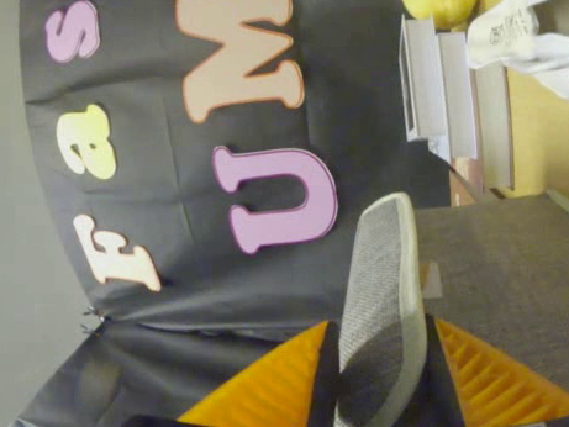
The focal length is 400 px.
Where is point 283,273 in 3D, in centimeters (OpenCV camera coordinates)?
(-0.9, 20.4, 119.7)

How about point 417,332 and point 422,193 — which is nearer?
point 417,332

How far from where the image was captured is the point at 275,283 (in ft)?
4.002

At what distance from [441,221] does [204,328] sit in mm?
1223

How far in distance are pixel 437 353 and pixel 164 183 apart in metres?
1.138

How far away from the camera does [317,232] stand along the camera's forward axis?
3.651 ft

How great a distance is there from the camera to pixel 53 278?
4.613ft

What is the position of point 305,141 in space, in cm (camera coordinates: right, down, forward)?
(5.0, -20.9, 101.1)

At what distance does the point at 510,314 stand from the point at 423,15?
47.8cm

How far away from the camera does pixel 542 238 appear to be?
225 mm

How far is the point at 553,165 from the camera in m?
0.326

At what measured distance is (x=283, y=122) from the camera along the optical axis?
3.292 ft

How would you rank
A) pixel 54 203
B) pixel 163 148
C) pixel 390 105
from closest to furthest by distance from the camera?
pixel 390 105 → pixel 163 148 → pixel 54 203

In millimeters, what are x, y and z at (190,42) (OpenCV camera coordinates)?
(-271, -500, 966)

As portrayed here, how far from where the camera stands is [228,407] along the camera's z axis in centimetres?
9.8

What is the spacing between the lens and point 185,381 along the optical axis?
1112mm

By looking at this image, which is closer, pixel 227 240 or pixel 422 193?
pixel 422 193

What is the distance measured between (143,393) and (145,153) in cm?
82.5

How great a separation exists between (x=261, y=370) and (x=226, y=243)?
1.101 metres

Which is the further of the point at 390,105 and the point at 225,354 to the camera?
the point at 225,354

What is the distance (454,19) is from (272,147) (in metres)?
0.660

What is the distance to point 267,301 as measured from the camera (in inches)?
49.42

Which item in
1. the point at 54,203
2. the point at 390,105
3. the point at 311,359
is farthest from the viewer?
the point at 54,203
